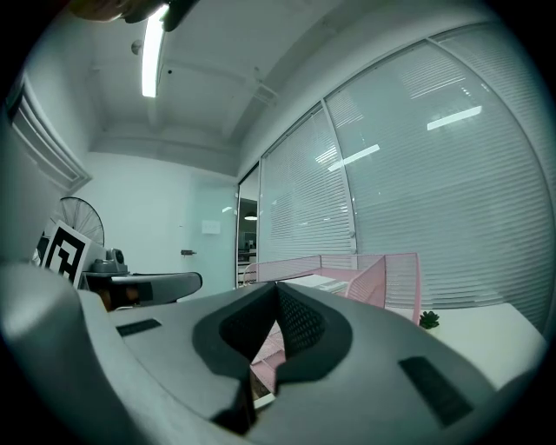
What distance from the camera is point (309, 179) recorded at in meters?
0.995

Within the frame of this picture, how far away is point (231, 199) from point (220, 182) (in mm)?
385

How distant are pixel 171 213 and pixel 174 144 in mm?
1299

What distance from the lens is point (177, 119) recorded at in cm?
174.1

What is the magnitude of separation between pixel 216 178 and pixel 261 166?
104.7 cm

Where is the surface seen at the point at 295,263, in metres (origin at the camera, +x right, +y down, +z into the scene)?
(0.053, 0.134, 0.384)

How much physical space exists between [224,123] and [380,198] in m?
2.771

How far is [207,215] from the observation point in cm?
203.5

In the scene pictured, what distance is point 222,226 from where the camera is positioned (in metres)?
2.155

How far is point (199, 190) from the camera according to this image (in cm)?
200.9

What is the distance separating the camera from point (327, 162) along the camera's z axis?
871 mm

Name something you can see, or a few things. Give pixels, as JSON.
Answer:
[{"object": "long ceiling lamp", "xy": [154, 48]}]

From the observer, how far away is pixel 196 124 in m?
1.974

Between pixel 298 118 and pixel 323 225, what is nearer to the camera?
pixel 323 225

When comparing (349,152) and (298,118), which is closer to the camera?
(349,152)

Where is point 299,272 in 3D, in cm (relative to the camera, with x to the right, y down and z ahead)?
(6.5, 16.4, 38.6)

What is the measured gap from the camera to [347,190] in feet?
2.367

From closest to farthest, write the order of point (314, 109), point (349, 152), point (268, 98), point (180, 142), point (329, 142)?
point (349, 152) < point (329, 142) < point (314, 109) < point (268, 98) < point (180, 142)
